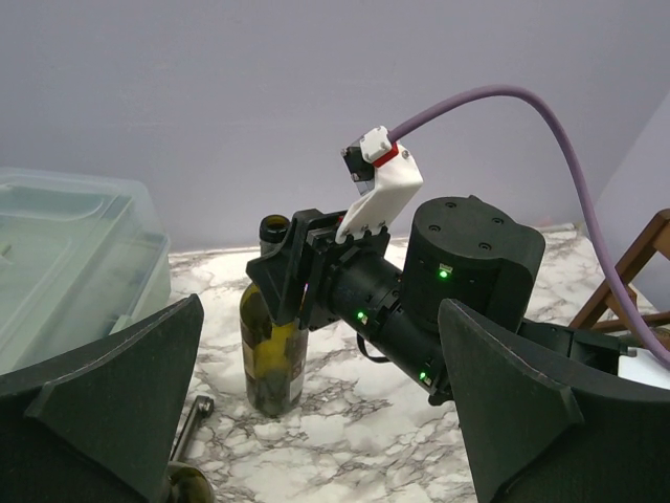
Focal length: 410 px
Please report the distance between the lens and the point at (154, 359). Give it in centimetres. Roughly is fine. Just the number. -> 11
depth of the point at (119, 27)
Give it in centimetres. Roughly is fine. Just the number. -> 49
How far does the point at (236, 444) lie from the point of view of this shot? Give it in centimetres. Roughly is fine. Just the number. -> 50
